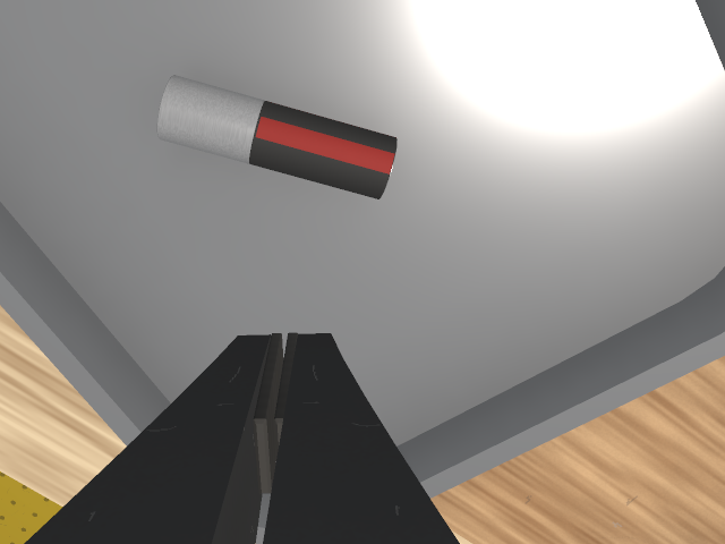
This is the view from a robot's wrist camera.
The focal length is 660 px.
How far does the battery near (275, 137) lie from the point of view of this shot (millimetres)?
176 mm.
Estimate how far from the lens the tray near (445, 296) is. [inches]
8.4 in.
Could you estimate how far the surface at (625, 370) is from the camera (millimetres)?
203 mm.
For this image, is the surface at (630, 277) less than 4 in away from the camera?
No.
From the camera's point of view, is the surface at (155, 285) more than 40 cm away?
No.
